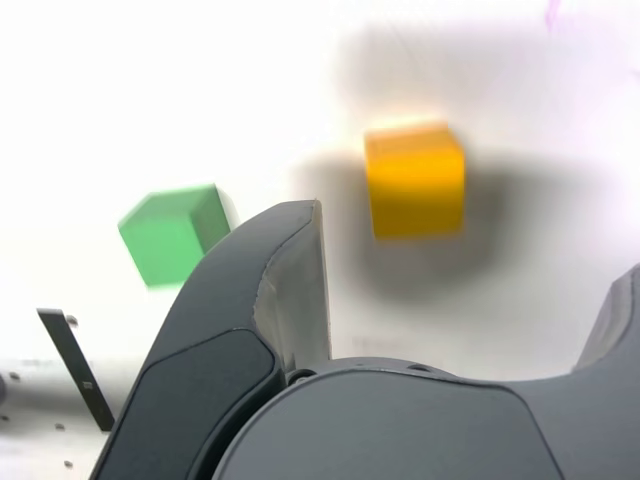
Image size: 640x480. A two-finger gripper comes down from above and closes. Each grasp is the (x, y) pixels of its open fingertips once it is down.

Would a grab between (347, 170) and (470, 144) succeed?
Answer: Yes

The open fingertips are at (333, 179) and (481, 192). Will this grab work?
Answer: Yes

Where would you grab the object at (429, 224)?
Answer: [[345, 179], [474, 168]]

